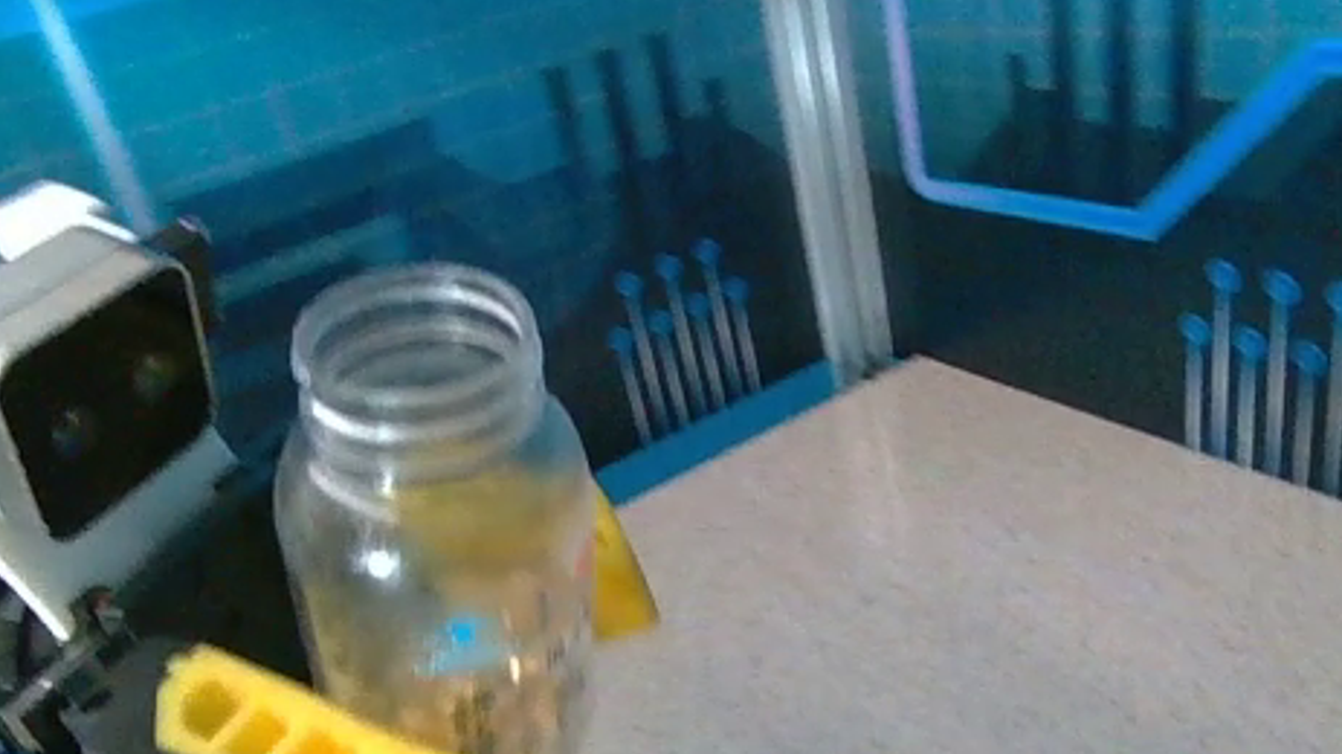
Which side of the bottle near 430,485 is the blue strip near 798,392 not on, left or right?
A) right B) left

B

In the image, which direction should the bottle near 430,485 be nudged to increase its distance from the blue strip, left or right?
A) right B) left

B

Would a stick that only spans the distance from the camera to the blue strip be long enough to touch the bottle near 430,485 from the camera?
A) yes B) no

A

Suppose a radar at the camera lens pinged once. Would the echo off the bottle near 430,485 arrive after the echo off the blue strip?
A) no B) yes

A

